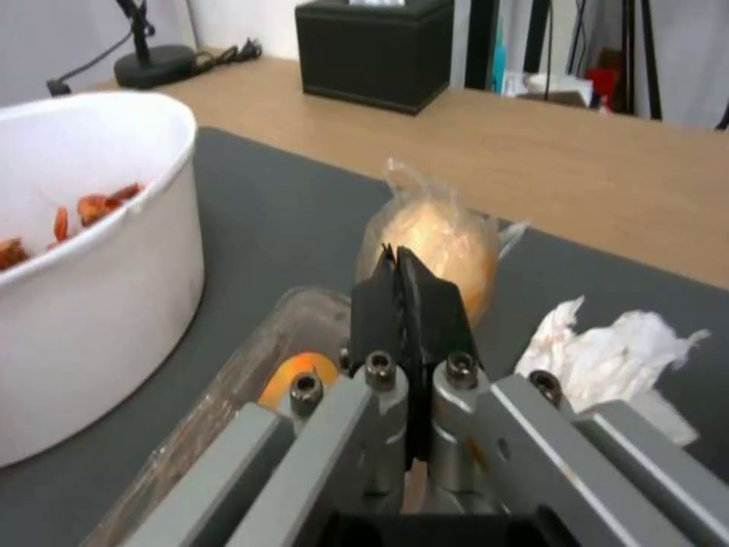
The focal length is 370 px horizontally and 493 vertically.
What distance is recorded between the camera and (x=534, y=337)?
0.741ft

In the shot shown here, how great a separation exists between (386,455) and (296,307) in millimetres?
185

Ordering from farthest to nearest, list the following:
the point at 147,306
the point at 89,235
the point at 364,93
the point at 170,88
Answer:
the point at 170,88, the point at 364,93, the point at 147,306, the point at 89,235

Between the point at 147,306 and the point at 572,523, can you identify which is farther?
the point at 147,306

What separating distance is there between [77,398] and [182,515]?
0.185 metres

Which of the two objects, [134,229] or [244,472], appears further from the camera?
[134,229]

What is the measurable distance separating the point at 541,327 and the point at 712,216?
22.7cm

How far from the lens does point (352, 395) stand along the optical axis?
0.082 metres

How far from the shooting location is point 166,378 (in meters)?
0.235

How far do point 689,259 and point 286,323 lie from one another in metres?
0.315

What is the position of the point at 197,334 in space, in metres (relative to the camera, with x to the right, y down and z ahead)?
(-0.118, 0.033, 0.258)

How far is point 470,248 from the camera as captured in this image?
226mm

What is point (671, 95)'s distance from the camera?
213.6 cm

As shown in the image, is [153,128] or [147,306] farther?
[153,128]

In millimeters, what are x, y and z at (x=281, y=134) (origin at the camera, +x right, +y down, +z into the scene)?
(-113, -135, 490)

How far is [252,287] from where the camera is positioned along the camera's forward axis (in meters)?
0.287

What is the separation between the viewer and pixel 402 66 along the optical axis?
0.471m

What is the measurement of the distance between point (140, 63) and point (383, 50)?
0.483 metres

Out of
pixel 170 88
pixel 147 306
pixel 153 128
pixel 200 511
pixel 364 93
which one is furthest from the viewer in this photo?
pixel 170 88

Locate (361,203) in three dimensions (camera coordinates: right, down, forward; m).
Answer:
(-0.005, -0.048, 0.355)

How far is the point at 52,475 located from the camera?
197 millimetres

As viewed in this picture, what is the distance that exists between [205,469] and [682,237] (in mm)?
381

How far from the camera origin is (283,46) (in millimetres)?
722
